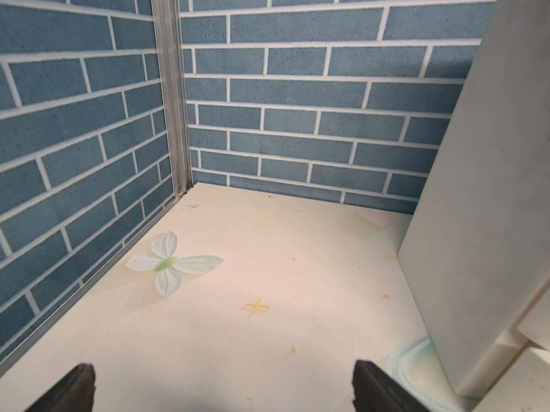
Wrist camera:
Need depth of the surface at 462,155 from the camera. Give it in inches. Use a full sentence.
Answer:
From the viewpoint of this photo, the surface at 462,155 is 11.0 in away.
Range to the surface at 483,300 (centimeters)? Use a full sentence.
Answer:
The surface at 483,300 has a depth from the camera of 21.6 cm.
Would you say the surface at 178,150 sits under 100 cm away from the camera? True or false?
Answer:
True
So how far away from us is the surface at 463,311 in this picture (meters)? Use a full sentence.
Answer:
In camera coordinates, the surface at 463,311 has a depth of 0.235 m.
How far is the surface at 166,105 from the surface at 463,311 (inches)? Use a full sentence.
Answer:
The real-world distance between the surface at 166,105 and the surface at 463,311 is approximately 18.4 in.
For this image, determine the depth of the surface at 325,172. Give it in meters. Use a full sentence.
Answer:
From the viewpoint of this photo, the surface at 325,172 is 0.494 m away.
